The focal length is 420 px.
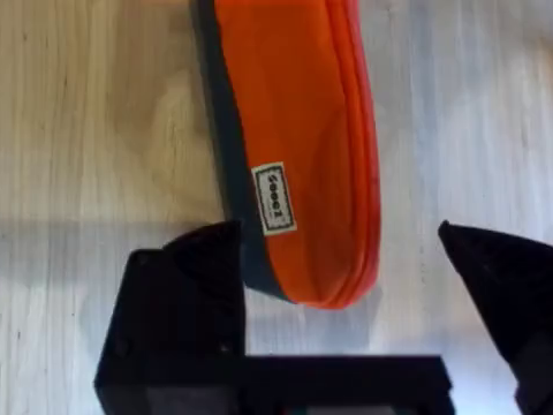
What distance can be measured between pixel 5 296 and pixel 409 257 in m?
0.26

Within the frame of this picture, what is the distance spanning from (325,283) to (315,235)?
0.03 m

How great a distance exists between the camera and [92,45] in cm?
24.9

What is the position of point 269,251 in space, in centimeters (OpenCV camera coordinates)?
(-0.5, 2.6, 24.3)

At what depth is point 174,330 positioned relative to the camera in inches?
4.39

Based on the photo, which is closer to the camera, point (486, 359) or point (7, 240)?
point (7, 240)

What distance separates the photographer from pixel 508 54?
393mm

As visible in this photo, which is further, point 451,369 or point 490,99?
point 490,99

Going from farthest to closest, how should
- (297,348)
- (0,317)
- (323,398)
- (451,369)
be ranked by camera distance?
(451,369)
(297,348)
(0,317)
(323,398)

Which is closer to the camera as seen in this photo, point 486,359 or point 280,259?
point 280,259

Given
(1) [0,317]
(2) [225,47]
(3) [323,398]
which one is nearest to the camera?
(3) [323,398]

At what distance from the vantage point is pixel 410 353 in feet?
0.98

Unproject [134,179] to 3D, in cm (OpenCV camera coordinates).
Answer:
(-8.5, -1.7, 24.5)

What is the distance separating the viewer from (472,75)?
1.215 ft

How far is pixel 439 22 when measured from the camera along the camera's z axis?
14.43 inches

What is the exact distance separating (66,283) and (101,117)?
9.8cm

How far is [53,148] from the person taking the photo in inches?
9.07

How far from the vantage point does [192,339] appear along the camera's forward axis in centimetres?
10.9

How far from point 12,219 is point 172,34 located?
0.494 feet

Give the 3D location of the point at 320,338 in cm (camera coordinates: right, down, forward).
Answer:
(2.8, 8.5, 27.3)

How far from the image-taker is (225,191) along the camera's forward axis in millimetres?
265

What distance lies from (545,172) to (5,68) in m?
0.42

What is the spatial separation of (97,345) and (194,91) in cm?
16.3
